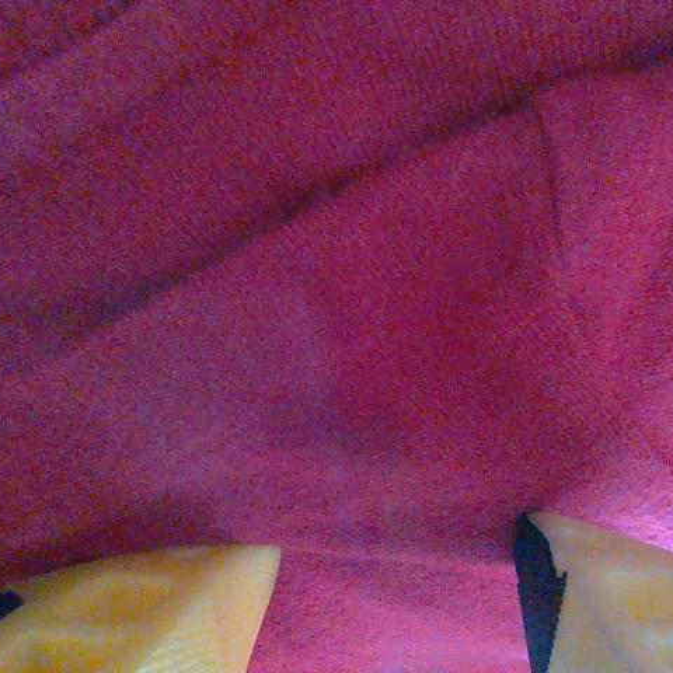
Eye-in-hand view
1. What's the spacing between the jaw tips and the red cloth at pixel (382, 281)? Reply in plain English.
The red cloth at pixel (382, 281) sits 0.050 metres from the gripper's fingertips.
